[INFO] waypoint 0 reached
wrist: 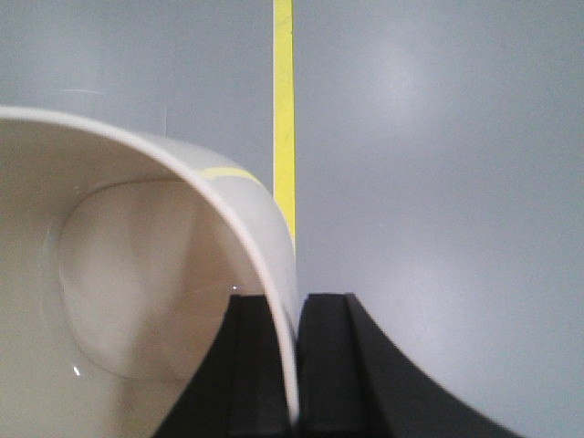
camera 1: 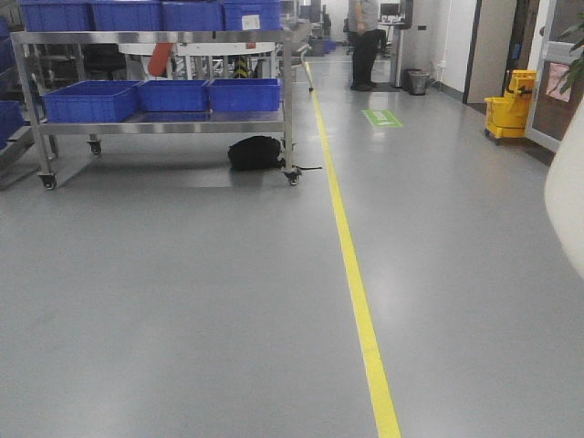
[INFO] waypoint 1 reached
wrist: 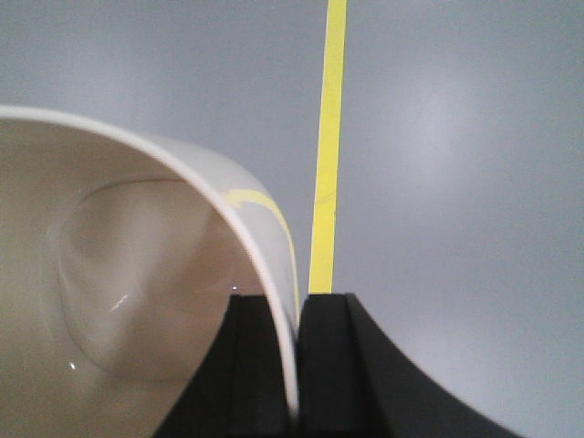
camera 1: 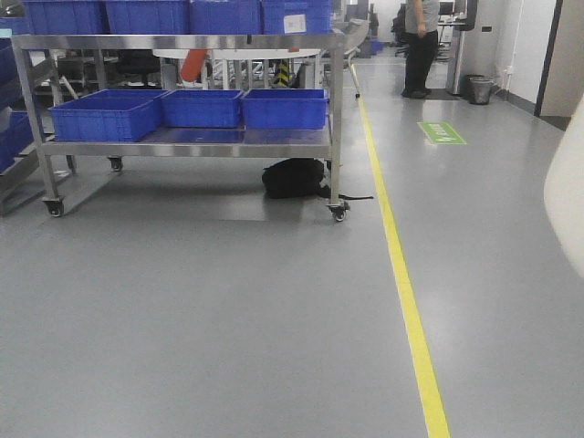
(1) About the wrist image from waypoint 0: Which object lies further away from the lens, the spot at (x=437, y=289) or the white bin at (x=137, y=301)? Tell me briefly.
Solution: The spot at (x=437, y=289) is farther.
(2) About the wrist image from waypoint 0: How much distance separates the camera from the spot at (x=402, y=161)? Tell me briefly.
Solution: I'd estimate 46.7 inches.
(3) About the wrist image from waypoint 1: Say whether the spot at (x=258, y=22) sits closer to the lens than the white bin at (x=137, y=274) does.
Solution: No
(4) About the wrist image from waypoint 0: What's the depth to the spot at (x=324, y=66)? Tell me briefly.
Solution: Looks like 49.8 inches.
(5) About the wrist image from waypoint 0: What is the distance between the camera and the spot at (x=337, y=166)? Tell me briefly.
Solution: Depth: 47.0 inches.
